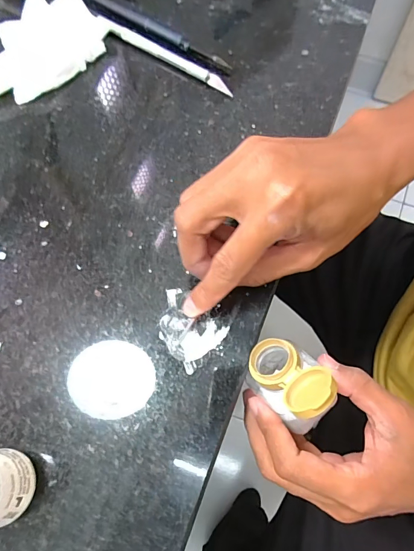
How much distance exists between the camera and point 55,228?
26.4 cm

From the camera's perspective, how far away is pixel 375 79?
4.210 feet

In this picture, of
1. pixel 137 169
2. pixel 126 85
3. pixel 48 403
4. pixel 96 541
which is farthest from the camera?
pixel 126 85

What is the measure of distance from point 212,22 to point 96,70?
11.2 cm

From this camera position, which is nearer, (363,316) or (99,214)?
(99,214)

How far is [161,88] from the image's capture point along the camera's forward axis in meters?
0.314

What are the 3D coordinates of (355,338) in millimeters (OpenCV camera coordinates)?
(208, 92, 485)

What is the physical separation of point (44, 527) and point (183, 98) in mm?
309

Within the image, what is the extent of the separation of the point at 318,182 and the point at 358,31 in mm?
232

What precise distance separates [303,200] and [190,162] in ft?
0.421

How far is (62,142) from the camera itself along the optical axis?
0.295m

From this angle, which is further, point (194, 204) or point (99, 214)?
point (99, 214)

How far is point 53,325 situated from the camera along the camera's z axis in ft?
0.762

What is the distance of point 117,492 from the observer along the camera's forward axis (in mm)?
189

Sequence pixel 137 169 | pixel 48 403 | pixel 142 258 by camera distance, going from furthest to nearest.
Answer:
pixel 137 169
pixel 142 258
pixel 48 403

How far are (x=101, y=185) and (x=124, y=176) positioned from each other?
0.060 feet

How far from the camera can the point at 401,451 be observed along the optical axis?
19.5cm

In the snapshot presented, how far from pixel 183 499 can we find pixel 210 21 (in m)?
0.379

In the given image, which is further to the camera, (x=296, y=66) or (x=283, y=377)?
(x=296, y=66)

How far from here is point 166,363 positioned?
219 mm

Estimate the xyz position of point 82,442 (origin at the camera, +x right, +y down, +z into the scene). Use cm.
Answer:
(-7.0, 9.8, 20.1)

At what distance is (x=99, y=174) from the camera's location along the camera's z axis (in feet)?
0.921

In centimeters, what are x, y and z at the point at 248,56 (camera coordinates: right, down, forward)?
(3.7, -17.8, 32.4)
